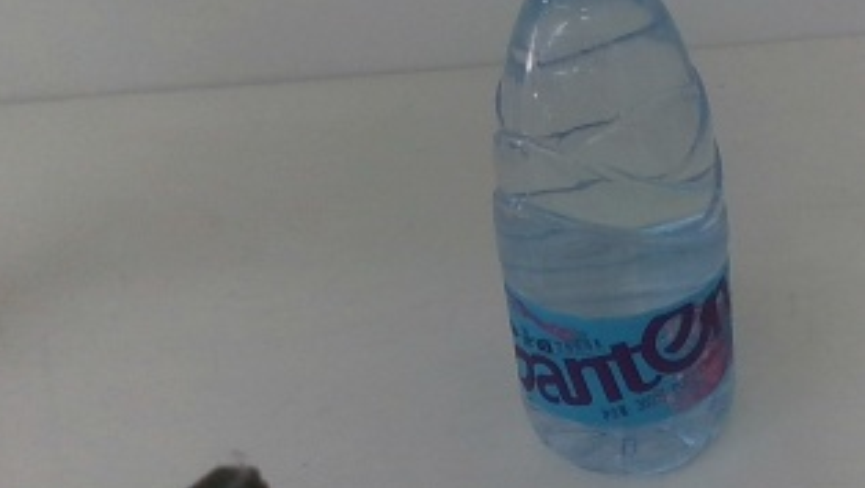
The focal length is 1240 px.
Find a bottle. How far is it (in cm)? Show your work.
Position in the image: (607, 158)
Endpoints: (498, 183), (721, 172)
Apparent size = √((721 − 498)² + (183 − 172)²) = 223 px
Actual size ≈ 6.1 cm
Depth = focal length × actual size ÷ apparent size = 1240 × 6.1 ÷ 223 = 33.9 cm
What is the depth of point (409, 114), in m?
0.596
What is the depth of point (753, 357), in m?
0.412
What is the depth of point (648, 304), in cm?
33.2
